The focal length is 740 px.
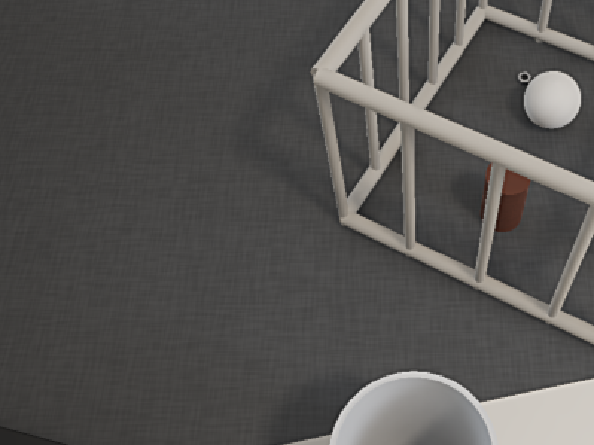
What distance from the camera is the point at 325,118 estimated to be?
428 millimetres

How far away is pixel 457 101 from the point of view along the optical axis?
22.79 inches

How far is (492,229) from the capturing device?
0.424 meters

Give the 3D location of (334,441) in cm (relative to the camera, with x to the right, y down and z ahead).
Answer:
(1.9, 10.7, 36.1)

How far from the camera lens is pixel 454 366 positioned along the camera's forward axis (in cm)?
47.4

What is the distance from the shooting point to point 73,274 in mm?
551

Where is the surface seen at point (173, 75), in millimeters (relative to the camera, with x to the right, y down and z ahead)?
(-99, -121, 631)

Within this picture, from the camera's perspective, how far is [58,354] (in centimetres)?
52.2

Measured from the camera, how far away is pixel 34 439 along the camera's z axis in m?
0.452

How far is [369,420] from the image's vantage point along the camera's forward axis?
395 millimetres

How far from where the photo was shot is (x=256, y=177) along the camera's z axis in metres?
0.570
